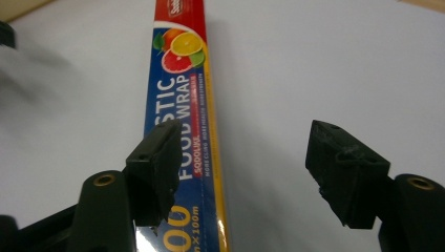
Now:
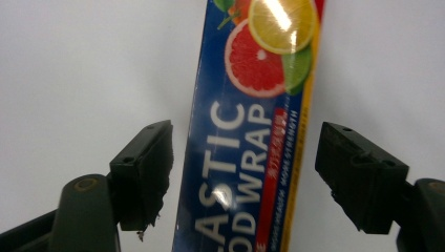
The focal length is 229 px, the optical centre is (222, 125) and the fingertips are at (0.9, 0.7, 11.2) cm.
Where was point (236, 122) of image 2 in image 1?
[170, 85]
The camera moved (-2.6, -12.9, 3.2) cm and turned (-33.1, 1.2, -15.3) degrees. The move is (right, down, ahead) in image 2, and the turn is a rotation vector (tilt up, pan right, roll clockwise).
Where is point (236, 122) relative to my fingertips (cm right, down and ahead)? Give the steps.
Match in image 1: (170, 85)
Lens distortion: small
With the camera's turn undone = (170, 85) rotated by (33.1, -1.2, 15.3) degrees = (184, -109)
Parallax in y = -109 - 122 = -231 px
Pixels from centre = -109 - 125 = -234 px
Depth = (focal length × move down - pixels from centre × move ahead) / parallax = (229 × (-12.9) - (-234) × 3.2) / (-231) = (-2954.1 - (-748.8)) / (-231) = -2205.3 / (-231) = 9.5 cm
Right of the camera = (x - centre x) × depth / focal length = (236 - 222) × 9.5 / 229 = 0.6 cm
Down from the camera = (y - centre y) × depth / focal length = (122 - 125) × 9.5 / 229 = -0.1 cm
From the fingertips = (right, down, depth) - fingertips = (0.6, -0.1, 9.5) - (0.9, 0.7, 11.2) = (-0.3, -0.8, -1.7) cm
Between the fingers? maybe
